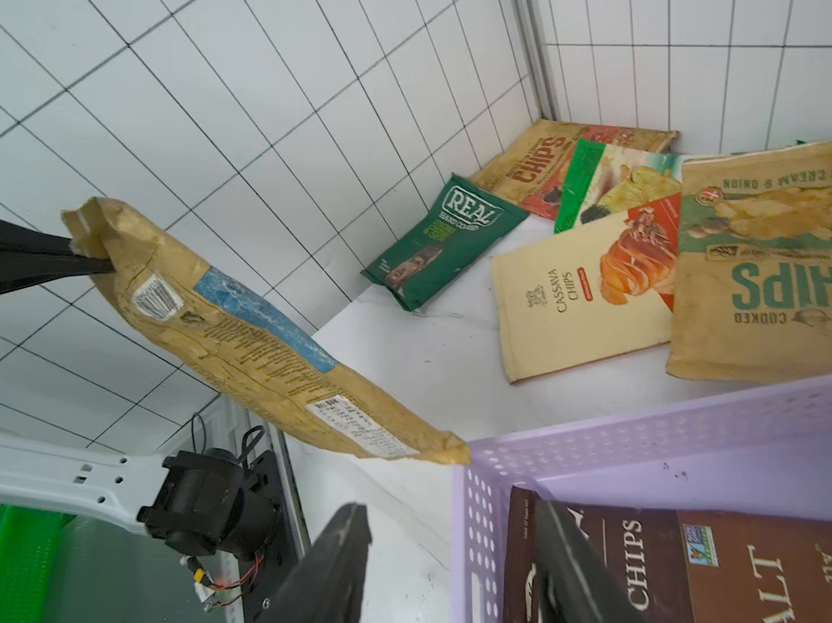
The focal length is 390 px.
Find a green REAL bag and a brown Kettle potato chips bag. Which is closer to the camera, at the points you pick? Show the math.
Green REAL bag: at (470, 217), depth ≈ 71.1 cm
Brown Kettle potato chips bag: at (186, 306), depth ≈ 21.6 cm
Comparison: 21.6 < 71.1
Closer to the camera: brown Kettle potato chips bag
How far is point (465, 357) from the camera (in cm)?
53.0
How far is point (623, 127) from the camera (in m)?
0.656
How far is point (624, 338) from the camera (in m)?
0.445
